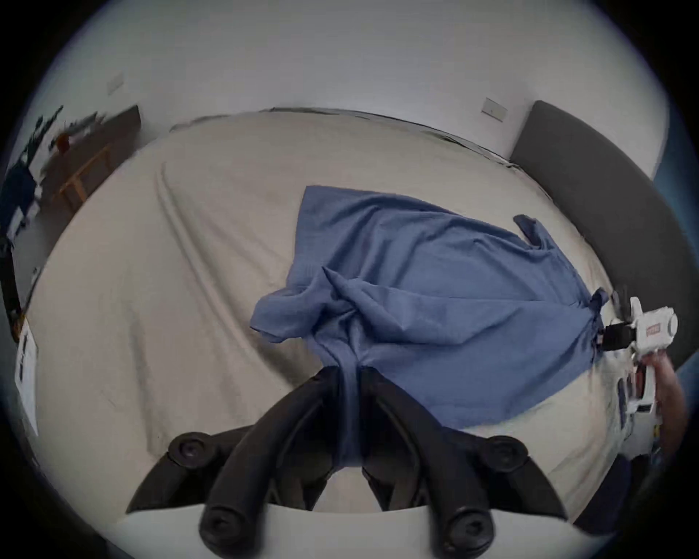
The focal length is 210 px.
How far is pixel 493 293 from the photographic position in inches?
8.42

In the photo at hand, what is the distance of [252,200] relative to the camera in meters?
0.27

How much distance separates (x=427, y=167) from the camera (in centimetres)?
43.6

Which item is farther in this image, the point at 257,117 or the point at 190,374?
the point at 257,117

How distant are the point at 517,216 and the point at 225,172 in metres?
0.66

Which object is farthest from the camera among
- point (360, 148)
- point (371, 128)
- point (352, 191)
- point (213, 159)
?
point (371, 128)

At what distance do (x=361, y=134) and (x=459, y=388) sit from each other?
66.1 cm

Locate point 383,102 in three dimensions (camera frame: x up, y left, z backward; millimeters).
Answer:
(861, -162, -746)

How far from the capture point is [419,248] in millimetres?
236

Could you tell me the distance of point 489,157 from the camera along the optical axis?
0.72m

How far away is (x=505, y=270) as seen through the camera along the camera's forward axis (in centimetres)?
23.8

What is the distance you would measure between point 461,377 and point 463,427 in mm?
45

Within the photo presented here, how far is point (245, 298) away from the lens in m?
0.18

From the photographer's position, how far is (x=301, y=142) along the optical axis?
0.43m

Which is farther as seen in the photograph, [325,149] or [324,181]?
[325,149]

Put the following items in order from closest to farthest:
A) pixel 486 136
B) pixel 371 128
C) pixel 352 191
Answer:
pixel 352 191 → pixel 371 128 → pixel 486 136

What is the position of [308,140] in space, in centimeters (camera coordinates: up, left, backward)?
(36.1, 10.6, -44.8)

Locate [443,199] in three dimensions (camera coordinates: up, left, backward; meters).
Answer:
(0.155, -0.179, -0.351)

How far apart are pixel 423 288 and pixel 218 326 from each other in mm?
202

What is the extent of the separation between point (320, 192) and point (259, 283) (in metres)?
0.17

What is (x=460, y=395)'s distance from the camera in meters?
0.14

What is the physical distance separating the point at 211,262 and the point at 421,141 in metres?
0.72

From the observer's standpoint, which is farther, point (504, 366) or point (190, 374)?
point (504, 366)
